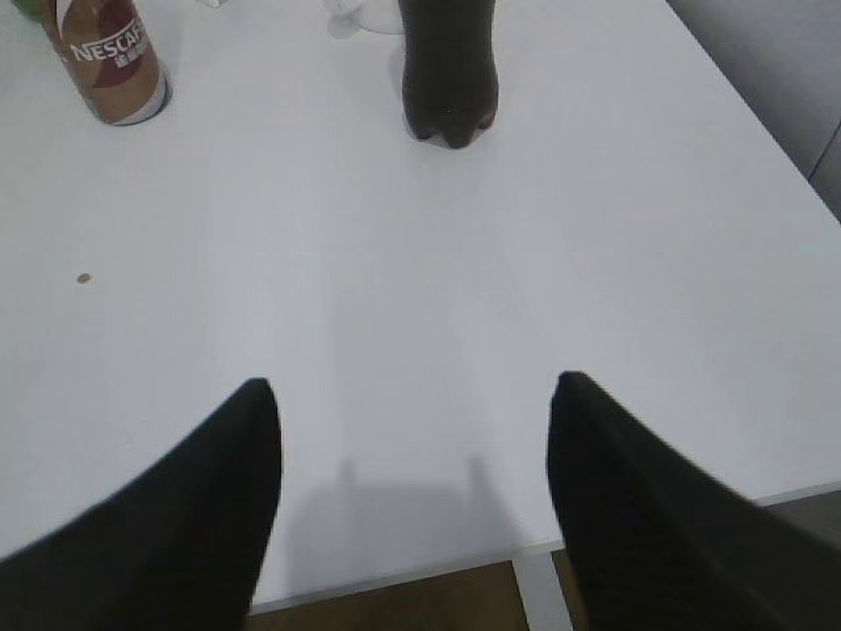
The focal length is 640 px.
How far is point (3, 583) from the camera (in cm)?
6.3
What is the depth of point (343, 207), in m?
0.379
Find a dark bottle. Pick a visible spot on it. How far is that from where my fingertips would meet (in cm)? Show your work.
Where the fingertips would meet: at (417, 427), depth: about 12.1 cm
Dark bottle: at (447, 67), depth: about 35.4 cm
Forward = object depth - fingertip depth = 35.4 - 12.1 = 23.3 cm
Right of the fingertips: about 1.4 cm
Down from the fingertips: about -14.8 cm
Total distance = sqrt(forward^2 + right^2 + down^2) = sqrt(23.3^2 + 1.4^2 + (-14.8)^2) = 27.6 cm
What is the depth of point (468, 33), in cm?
34.2
